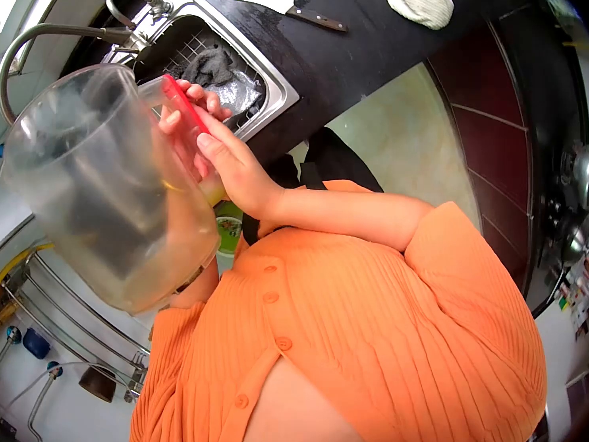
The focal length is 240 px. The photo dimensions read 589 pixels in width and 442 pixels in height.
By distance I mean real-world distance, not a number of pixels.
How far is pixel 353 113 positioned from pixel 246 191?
1.148 m

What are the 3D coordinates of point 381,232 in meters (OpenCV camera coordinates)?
(0.106, 0.014, 0.281)

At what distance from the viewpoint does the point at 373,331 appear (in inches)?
6.48

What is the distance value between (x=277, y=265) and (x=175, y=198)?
144 millimetres

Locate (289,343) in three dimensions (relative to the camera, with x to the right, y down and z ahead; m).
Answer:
(-0.002, 0.098, 0.178)

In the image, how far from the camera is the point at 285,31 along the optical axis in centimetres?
38.2

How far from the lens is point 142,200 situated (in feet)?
1.556

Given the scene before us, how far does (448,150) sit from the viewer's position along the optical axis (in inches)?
51.18

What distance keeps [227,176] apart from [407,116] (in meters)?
1.301

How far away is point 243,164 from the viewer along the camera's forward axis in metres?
0.241

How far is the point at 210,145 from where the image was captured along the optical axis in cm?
23.2

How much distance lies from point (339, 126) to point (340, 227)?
3.588ft

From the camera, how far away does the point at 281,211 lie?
270mm

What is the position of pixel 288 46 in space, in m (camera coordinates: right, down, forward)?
(-0.001, -0.351, 0.400)

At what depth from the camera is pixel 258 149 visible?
0.512 metres

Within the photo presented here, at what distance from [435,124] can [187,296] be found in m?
1.525

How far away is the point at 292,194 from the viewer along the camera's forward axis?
273 millimetres
